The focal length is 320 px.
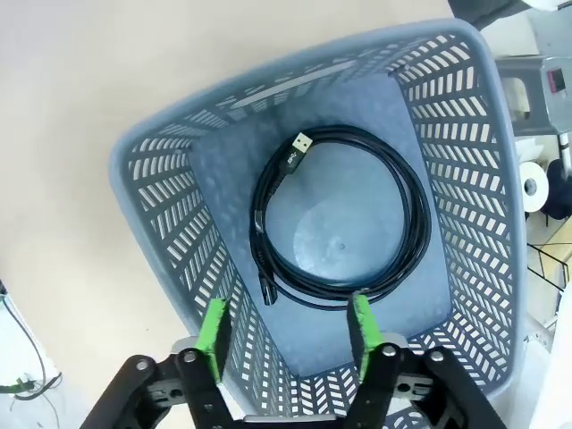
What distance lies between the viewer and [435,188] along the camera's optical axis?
277mm

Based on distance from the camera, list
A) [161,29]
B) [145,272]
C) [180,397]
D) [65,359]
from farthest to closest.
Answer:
1. [65,359]
2. [145,272]
3. [161,29]
4. [180,397]

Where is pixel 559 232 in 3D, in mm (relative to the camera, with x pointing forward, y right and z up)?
(1209, 1374, -60)

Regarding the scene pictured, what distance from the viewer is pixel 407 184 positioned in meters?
0.29

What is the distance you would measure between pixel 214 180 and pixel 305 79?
0.413 ft

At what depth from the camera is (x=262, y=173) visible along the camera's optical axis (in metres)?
0.27

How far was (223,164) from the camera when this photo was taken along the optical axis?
27.1 centimetres

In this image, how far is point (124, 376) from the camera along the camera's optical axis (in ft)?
0.27

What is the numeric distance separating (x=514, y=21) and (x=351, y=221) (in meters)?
1.43

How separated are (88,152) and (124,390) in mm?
257

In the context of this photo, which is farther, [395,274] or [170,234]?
[395,274]

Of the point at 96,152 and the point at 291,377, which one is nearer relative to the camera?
the point at 96,152

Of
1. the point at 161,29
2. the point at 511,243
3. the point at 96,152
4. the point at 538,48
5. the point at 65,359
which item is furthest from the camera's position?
the point at 538,48

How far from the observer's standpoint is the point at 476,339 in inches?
10.78

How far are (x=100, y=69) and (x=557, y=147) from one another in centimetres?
172.5

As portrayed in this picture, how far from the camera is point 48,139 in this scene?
0.25 metres

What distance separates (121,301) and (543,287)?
1899 millimetres

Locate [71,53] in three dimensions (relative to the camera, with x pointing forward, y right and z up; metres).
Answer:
(0.232, -0.208, 0.162)

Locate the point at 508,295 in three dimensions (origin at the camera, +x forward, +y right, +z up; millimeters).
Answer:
(205, 172, -58)

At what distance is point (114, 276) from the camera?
0.30 metres

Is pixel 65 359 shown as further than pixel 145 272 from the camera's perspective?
Yes

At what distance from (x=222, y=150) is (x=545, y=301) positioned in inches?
76.29

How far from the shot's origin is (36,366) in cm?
47.9
